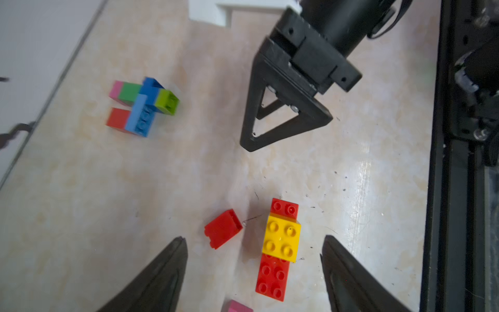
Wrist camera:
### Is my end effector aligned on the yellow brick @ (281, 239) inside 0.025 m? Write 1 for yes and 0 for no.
0

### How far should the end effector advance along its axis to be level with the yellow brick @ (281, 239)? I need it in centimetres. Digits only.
4.8

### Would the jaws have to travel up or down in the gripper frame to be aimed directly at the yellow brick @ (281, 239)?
down

